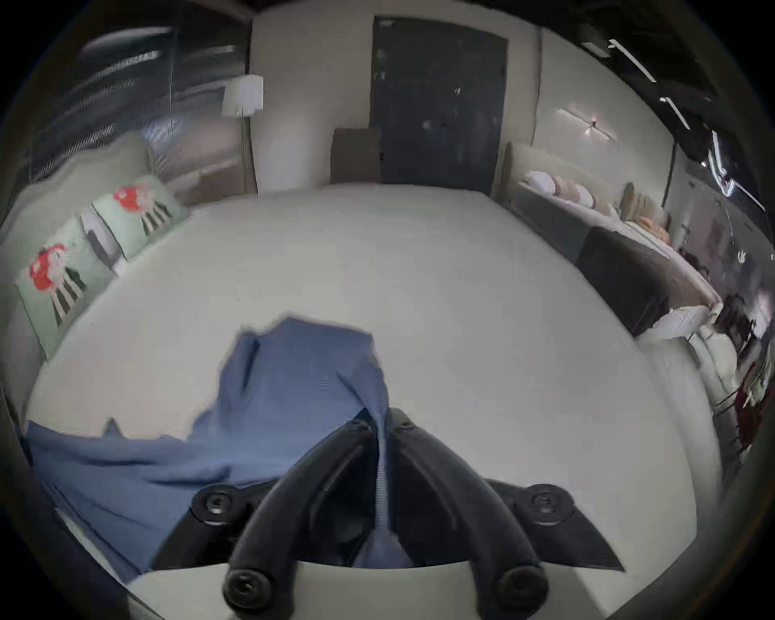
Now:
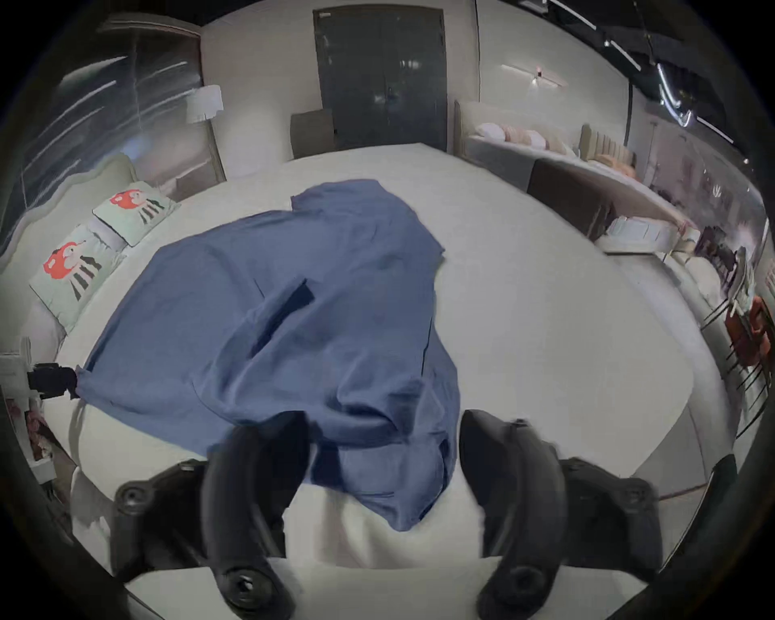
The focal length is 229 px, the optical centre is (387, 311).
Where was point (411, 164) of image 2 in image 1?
[488, 242]
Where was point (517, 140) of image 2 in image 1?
[566, 195]
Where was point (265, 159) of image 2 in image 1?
[300, 171]
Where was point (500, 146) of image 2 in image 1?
[549, 201]
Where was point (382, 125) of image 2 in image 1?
[428, 157]
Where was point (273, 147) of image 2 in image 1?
[310, 160]
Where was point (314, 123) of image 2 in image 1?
[358, 143]
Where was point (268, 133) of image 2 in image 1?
[307, 144]
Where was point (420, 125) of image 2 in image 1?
[468, 163]
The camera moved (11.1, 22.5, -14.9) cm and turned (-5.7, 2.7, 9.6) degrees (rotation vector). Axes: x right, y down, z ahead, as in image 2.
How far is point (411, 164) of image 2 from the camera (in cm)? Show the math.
Match in image 1: (488, 242)
Lens distortion: too large to triangulate
Depth by eye: about 65.2 cm
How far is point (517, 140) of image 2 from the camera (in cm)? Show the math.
Match in image 1: (566, 195)
Lens distortion: too large to triangulate
Depth by eye: about 179.7 cm
